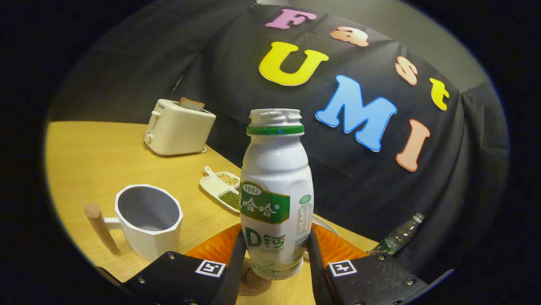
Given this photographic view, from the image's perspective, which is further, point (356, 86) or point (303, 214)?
point (356, 86)

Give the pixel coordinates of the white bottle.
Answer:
(275, 194)

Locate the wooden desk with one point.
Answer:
(91, 160)

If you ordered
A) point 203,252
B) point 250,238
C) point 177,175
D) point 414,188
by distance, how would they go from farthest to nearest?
point 414,188 > point 177,175 > point 250,238 > point 203,252

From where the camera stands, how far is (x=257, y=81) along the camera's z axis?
81.3cm

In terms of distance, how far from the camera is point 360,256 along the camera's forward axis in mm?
69

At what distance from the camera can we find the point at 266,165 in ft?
0.303

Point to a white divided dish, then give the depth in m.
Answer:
[219, 187], 0.455 m

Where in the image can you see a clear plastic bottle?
(399, 236)

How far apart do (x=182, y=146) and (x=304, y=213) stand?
56.5 cm

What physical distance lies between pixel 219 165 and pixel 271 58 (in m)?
0.748

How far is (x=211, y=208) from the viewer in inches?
14.00

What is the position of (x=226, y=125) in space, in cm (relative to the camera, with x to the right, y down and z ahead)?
(-24.7, -17.3, 86.1)

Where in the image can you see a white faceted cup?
(149, 221)

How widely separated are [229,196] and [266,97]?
2.023 feet

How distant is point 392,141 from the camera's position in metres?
0.644

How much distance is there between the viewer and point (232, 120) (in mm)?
850

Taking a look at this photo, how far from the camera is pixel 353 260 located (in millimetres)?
60

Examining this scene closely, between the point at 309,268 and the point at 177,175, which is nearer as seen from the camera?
the point at 309,268

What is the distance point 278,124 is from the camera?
0.308 ft

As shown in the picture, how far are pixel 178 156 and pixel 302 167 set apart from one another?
59.5 cm

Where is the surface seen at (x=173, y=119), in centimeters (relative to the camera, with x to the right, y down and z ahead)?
(-31.5, -12.7, 44.0)

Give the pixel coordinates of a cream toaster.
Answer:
(178, 128)
